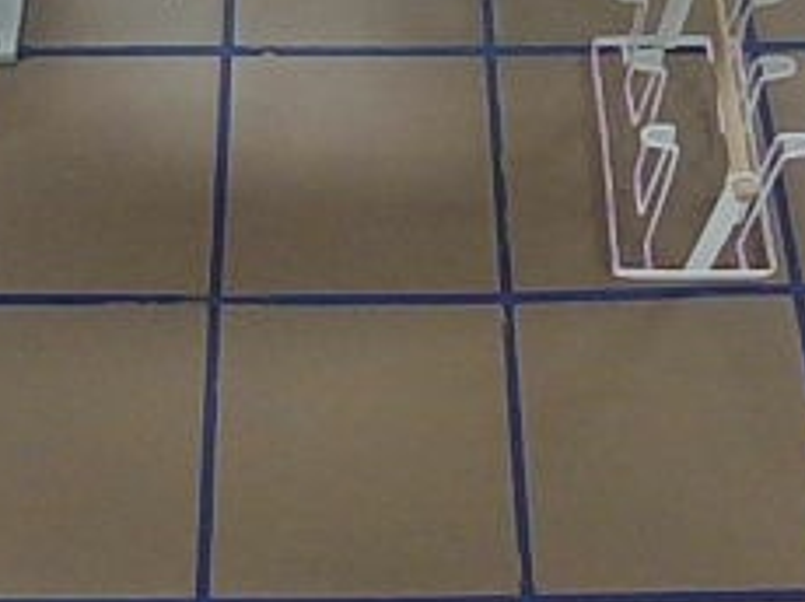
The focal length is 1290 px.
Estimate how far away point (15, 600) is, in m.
0.95
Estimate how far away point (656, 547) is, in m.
0.96
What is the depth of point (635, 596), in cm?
95.0
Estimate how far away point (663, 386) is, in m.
1.02
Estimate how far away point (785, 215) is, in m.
1.09
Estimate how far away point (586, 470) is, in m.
1.00
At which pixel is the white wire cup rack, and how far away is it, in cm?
(687, 173), 111.4 cm
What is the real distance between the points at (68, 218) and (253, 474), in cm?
27.3
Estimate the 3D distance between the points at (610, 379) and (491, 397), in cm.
9.7
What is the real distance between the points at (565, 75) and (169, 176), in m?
0.36
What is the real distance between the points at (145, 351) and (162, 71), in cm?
26.6
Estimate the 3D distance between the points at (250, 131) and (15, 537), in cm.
38.5
